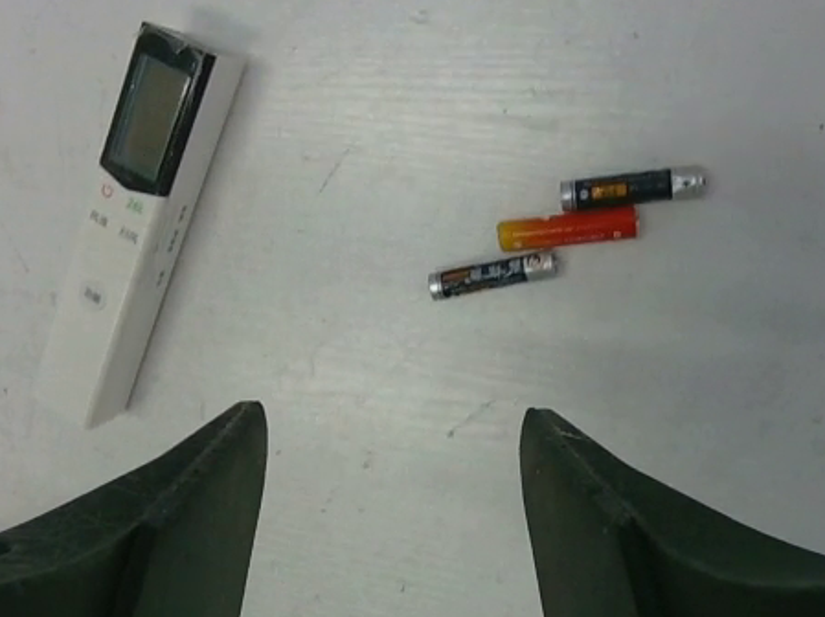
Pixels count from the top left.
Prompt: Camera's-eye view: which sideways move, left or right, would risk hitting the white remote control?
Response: left

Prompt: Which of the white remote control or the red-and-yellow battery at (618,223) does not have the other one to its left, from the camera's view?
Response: the white remote control

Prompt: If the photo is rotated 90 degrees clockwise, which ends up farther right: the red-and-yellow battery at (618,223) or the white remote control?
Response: the white remote control

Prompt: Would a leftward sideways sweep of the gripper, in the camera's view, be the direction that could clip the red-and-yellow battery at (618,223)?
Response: no

